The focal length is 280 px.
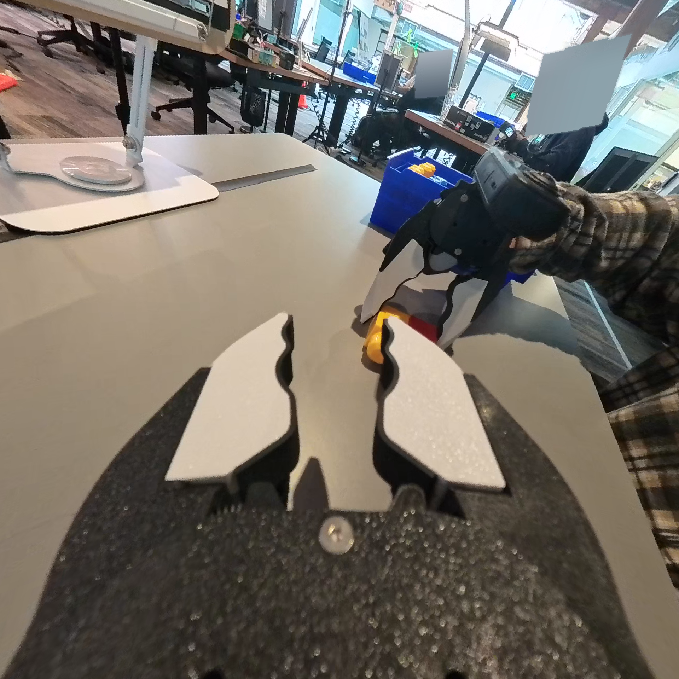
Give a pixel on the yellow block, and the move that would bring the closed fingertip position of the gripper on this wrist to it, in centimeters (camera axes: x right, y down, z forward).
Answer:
(373,343), offset (3.2, 1.3, 11.7)

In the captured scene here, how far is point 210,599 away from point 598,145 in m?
6.740

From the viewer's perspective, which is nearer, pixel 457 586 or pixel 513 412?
pixel 457 586

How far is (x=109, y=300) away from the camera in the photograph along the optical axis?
0.223 meters

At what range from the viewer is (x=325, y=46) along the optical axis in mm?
4867

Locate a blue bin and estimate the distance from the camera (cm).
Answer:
(400, 198), 46.9 cm

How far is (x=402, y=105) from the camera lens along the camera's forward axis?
319.3 cm

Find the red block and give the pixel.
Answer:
(422, 327)

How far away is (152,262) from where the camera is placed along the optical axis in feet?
0.877

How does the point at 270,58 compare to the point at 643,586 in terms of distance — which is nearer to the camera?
the point at 643,586

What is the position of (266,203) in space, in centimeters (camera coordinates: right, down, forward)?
(-11.0, -20.6, 43.1)

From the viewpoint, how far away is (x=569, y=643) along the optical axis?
3.9 centimetres

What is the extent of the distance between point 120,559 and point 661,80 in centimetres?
739.7

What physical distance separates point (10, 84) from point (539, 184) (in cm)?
345.3

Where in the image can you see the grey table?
(184, 294)

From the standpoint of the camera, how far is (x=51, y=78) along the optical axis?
2.387 meters

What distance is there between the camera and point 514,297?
1.628 ft

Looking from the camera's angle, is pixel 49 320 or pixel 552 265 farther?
pixel 552 265

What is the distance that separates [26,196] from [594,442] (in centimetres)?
61.0

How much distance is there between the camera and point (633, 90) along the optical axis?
4.460 m

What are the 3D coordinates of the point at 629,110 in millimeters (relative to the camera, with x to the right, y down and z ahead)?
(4481, -3536, 4399)
